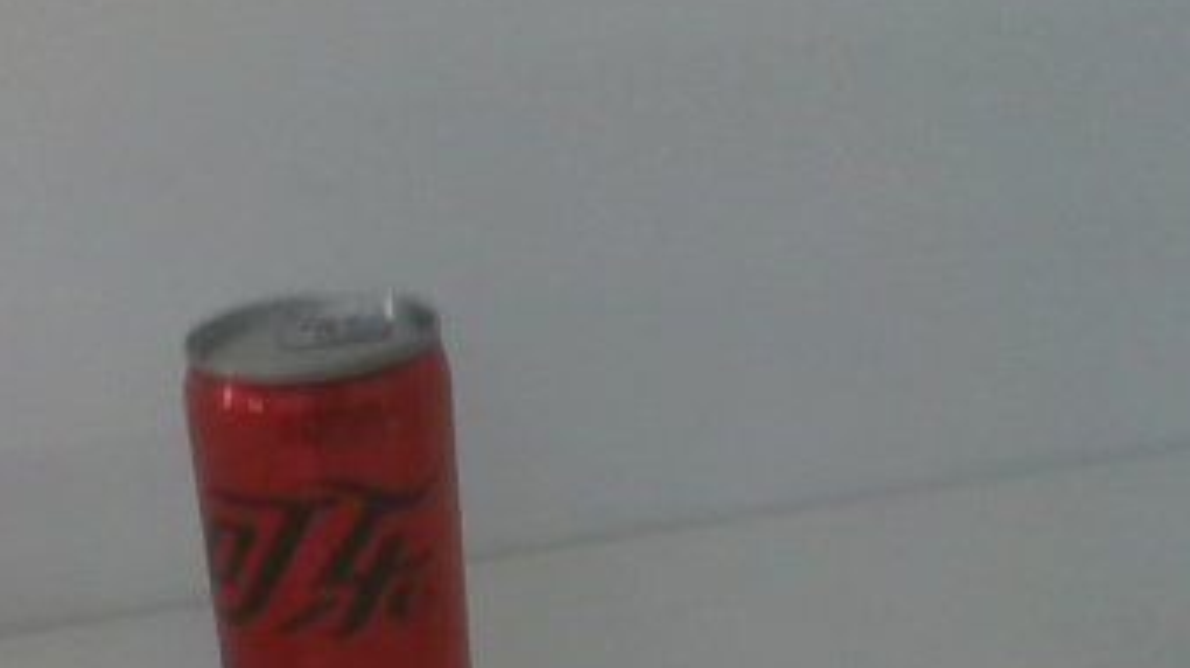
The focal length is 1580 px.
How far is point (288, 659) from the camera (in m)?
0.322
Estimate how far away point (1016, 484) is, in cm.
58.4
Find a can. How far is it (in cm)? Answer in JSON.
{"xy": [330, 624], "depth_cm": 31.5}
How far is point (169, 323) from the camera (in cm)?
51.1
